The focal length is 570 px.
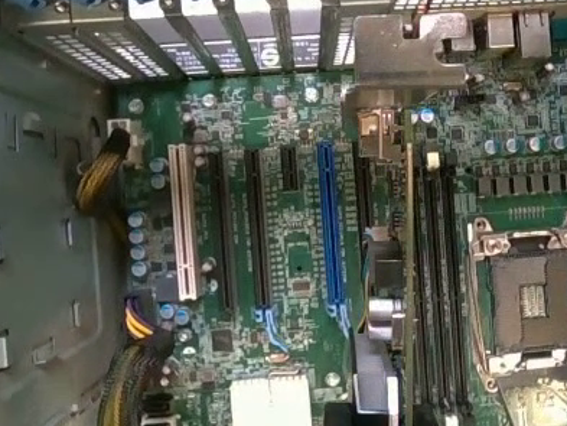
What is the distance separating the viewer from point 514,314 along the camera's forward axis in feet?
1.051

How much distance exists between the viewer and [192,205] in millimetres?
325

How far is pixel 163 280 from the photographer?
1.070 feet

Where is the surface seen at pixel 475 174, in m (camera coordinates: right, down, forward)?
(0.112, -0.023, 0.322)

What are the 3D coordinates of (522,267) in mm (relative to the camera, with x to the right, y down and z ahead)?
(139, 32, 320)

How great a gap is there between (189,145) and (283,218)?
0.067 m

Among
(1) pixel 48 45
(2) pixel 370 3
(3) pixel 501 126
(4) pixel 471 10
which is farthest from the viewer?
(3) pixel 501 126

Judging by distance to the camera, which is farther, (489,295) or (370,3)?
(489,295)

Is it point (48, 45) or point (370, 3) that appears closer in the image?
point (370, 3)

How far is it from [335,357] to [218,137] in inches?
5.61

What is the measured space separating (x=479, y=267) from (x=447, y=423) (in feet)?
0.292

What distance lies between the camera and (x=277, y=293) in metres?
0.328

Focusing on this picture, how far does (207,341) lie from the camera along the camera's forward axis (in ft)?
1.085

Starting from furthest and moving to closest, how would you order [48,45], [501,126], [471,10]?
[501,126], [471,10], [48,45]

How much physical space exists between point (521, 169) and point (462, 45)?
80 millimetres

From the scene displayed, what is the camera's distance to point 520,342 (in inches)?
12.62

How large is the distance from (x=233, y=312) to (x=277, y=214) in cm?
6.1

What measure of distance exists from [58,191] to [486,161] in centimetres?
22.8

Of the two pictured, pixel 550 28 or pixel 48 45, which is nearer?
pixel 48 45

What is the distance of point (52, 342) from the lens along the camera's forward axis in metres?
0.251

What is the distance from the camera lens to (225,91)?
0.329 m

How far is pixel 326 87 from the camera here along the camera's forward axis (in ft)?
1.071

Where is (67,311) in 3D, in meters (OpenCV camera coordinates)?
(-0.098, 0.045, 0.268)
